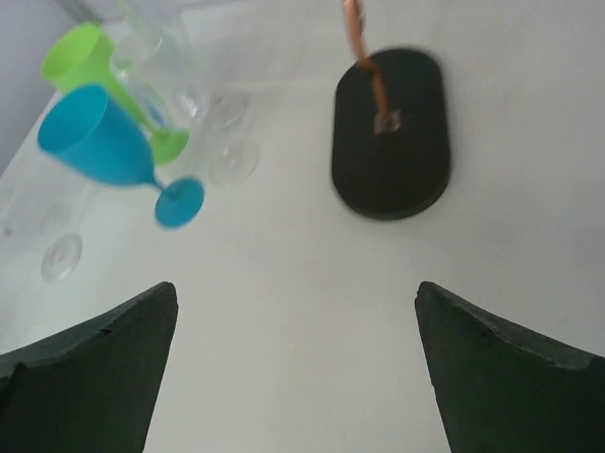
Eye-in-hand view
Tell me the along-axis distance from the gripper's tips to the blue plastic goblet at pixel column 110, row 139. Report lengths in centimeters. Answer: Around 22.0 centimeters forward.
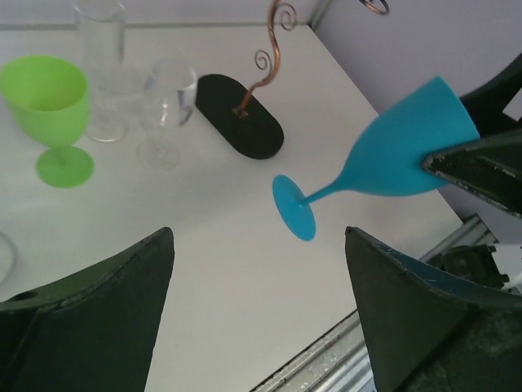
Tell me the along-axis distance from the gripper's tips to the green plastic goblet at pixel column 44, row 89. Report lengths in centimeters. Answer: Around 25.5 centimeters forward.
